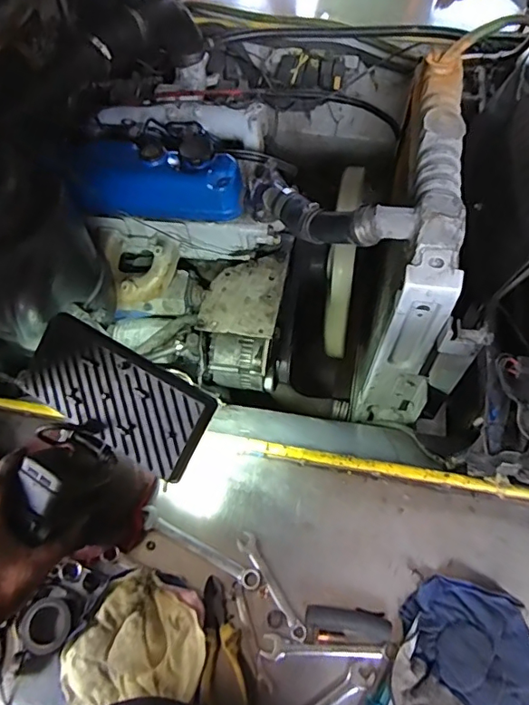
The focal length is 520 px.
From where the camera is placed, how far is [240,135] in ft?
3.447

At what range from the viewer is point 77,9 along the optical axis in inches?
43.07

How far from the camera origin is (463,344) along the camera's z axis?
0.766 m

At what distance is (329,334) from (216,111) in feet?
1.694

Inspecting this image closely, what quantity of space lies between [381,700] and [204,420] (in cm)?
33.6

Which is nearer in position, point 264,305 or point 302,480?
point 302,480

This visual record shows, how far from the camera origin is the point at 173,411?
1.776 ft

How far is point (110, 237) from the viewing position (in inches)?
38.90

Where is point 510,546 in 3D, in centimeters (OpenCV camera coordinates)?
(29.0, 22.9, 60.9)

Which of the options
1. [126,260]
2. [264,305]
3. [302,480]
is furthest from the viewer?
[126,260]

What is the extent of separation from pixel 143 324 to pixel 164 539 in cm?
58.4

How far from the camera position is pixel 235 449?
68.3cm

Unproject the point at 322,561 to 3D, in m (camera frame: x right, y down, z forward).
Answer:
(0.068, 0.242, 0.601)

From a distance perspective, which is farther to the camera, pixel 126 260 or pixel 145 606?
pixel 126 260

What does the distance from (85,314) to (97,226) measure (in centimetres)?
27.9

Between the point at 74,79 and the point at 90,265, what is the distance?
352 mm

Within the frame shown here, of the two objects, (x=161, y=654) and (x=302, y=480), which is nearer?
(x=161, y=654)

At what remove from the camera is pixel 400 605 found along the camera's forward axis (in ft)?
1.879

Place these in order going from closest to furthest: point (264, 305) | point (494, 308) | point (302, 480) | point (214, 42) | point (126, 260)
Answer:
point (302, 480), point (494, 308), point (264, 305), point (126, 260), point (214, 42)

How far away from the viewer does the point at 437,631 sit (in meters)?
0.555

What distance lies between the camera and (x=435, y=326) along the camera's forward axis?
2.526 ft

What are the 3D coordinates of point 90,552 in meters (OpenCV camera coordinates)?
(-0.206, 0.236, 0.614)

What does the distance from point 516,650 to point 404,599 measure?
0.121 m
